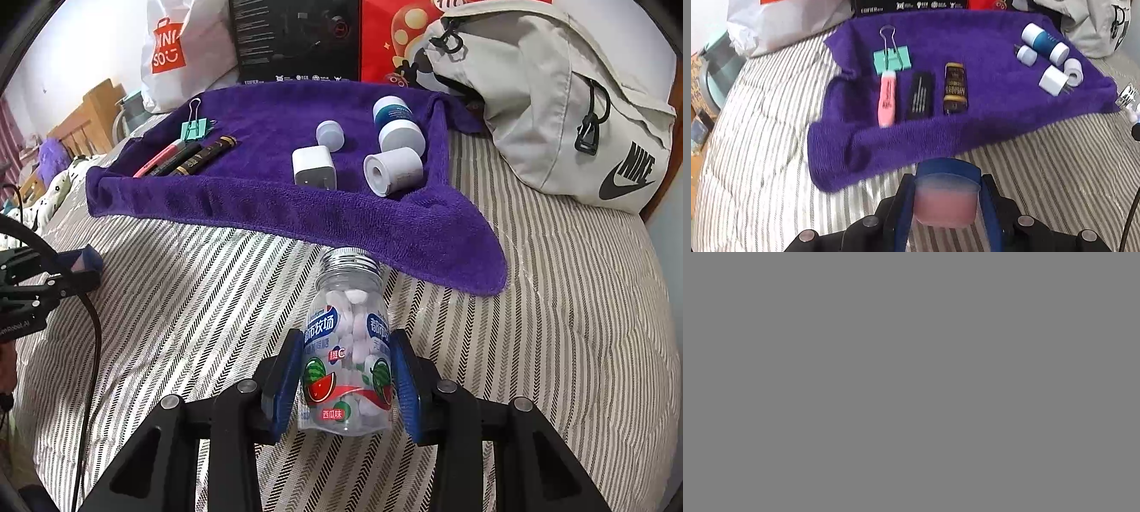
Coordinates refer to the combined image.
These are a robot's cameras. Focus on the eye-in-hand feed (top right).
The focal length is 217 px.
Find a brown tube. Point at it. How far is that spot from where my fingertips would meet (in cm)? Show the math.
Where the fingertips would meet: pixel (946, 181), depth ≈ 13.1 cm
Brown tube: pixel (955, 88), depth ≈ 22.1 cm
Ahead = object depth - fingertip depth = 22.1 - 13.1 = 9.0 cm
Right of the fingertips ≈ 0.8 cm
Down from the fingertips ≈ -7.3 cm
Straight-line distance = √(ahead² + right² + down²) = √(9.0² + 0.8² + (-7.3)²) = 11.6 cm
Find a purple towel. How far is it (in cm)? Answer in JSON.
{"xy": [986, 113], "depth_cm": 17.5}
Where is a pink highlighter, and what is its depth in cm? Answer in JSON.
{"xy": [887, 99], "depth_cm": 20.1}
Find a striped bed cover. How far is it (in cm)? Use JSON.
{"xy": [1056, 180], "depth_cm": 18.2}
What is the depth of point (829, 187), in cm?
14.9
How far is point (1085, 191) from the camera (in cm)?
17.5
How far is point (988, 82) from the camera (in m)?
0.250
